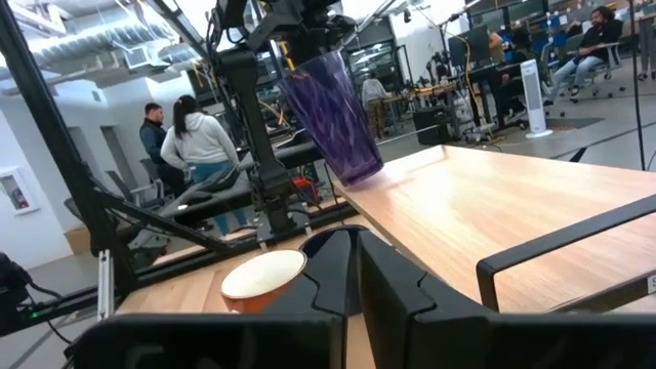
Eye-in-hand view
Input: With respect to the gripper, is the mug located on the left or on the right?
Output: Left
Input: From the fingertips, how would one move along the gripper's axes to arrive at the purple tumbler?
Output: Left: 1.2cm, then up: 0.5cm, then forward: 34.7cm
Input: What's the remaining forward stroke to the mug?
Output: 18.7cm
Input: you need to point at the mug - up or down in your camera picture?
Output: Down
